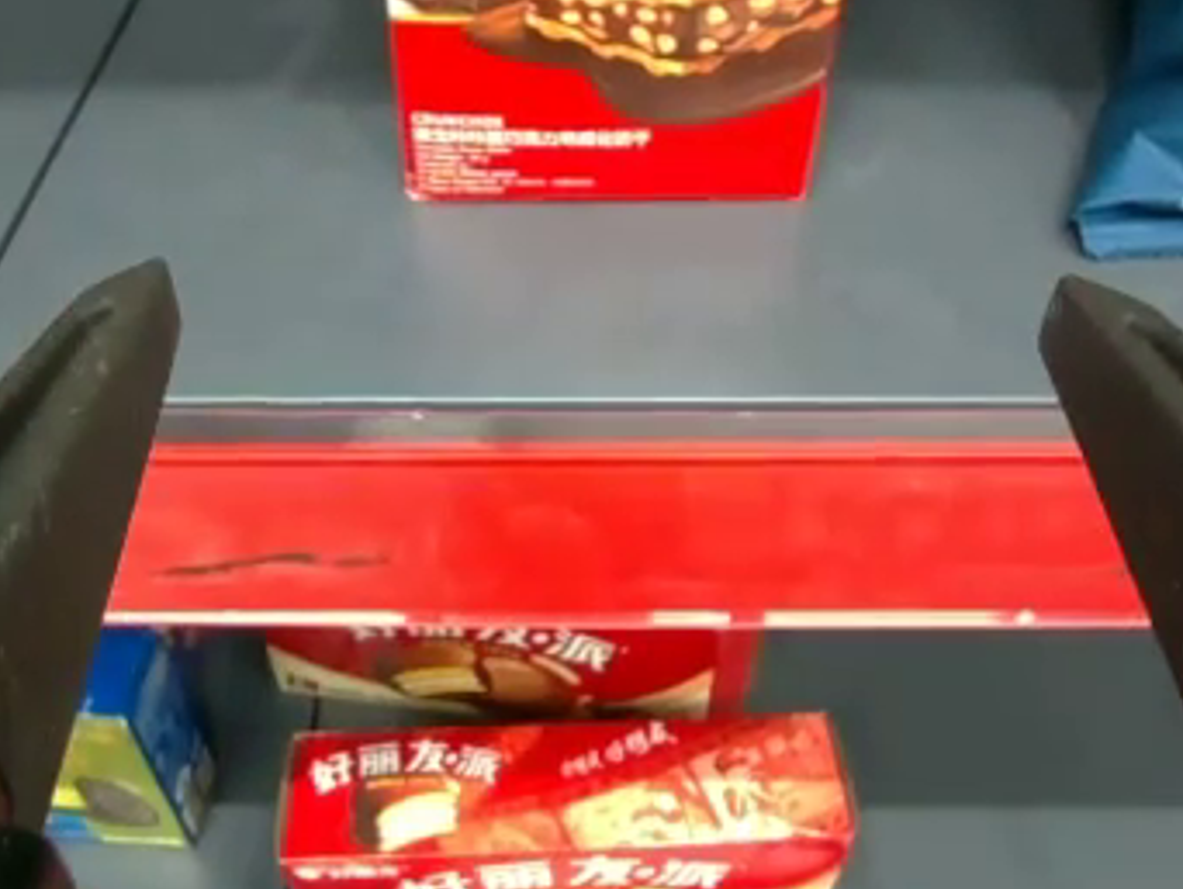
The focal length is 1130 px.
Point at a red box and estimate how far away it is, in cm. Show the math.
Pixel: (624, 825)
Endpoints: (281, 825), (852, 825)
Apparent span = 852 − 281 = 571 px
Actual span ≈ 24.4 cm
Depth = focal length × actual span ÷ apparent span = 1130 × 24.4 ÷ 571 = 48.3 cm
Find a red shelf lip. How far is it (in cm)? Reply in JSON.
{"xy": [562, 530], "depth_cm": 23.1}
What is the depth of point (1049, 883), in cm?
57.9
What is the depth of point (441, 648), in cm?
58.5
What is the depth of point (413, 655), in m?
0.587
